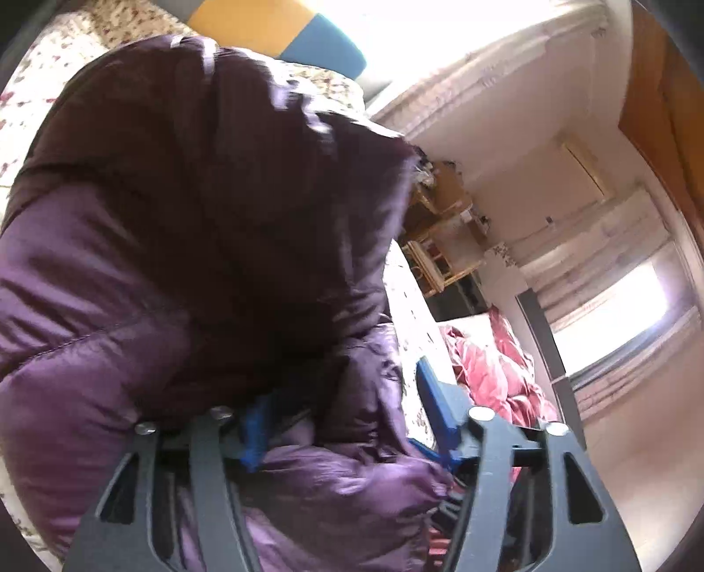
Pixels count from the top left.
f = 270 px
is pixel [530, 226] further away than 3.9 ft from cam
yes
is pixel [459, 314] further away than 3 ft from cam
yes
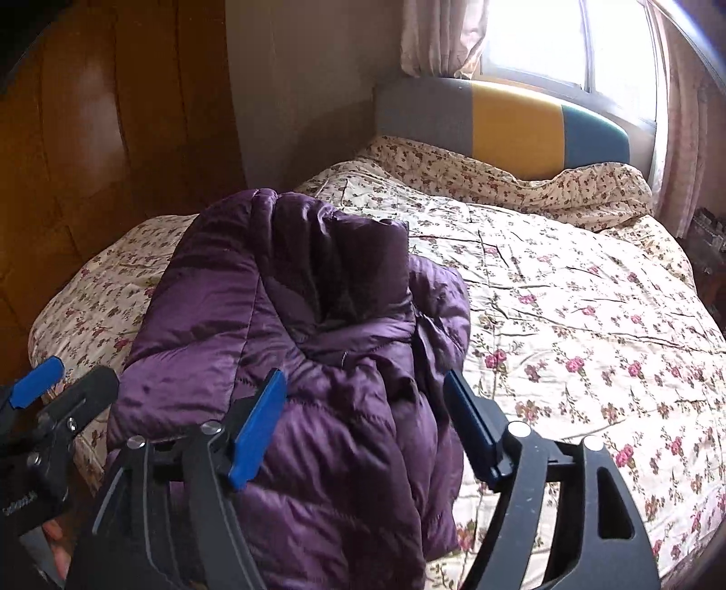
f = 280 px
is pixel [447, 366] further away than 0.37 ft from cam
yes
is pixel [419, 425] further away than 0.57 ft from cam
no
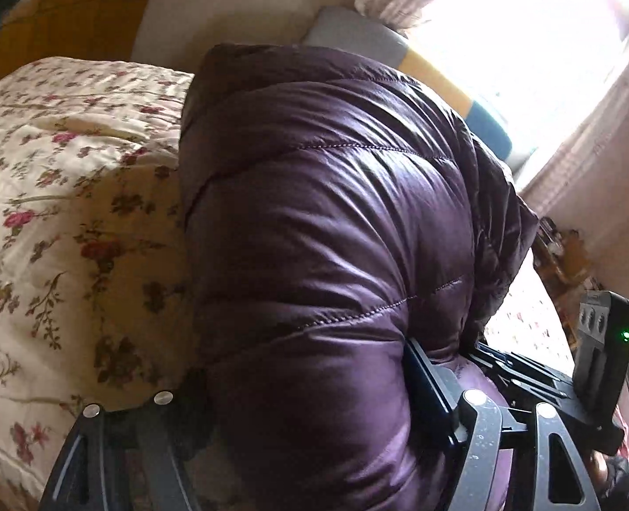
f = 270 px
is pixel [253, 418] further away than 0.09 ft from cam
yes
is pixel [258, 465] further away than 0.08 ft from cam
yes
